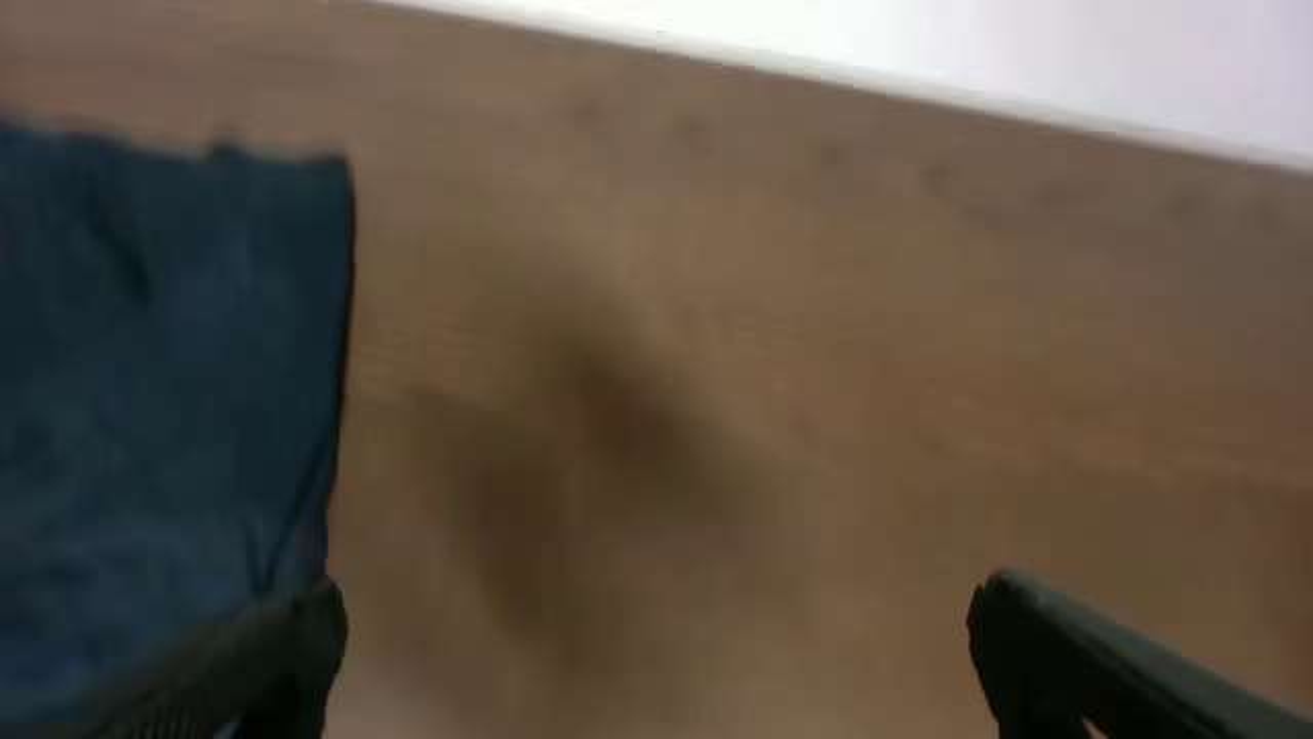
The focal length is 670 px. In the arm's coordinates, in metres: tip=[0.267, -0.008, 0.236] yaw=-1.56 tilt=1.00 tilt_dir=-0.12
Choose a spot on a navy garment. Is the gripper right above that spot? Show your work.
Navy garment: pixel (142, 370)
Where the gripper would land: (556, 711)
Gap right in the picture ~ -0.224 m
Gap up in the picture ~ 0.151 m
Picture right, in the arm's axes = (cos(yaw), sin(yaw)) = (cos(-1.56), sin(-1.56)) = (0.011, -1.000)
Picture up, in the arm's axes = (-sin(yaw), cos(yaw)) = (1.000, 0.011)
Move = gap right * picture right + gap up * picture up = -0.224 * (0.011, -1.000) + 0.151 * (1.000, 0.011) = (0.149, 0.226) m
Goal = tip + move = (0.267, -0.008) + (0.149, 0.226) = (0.416, 0.218) m
Length of the move = sqrt(0.149**2 + 0.226**2) = 0.271 m
Lined up (within 0.02 m)? 0.271 >= 0.02, so no
